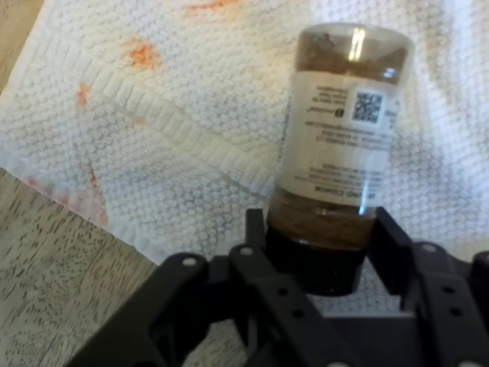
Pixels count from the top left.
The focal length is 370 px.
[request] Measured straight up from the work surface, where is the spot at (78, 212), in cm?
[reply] 0.0
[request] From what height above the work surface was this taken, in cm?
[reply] 19.4
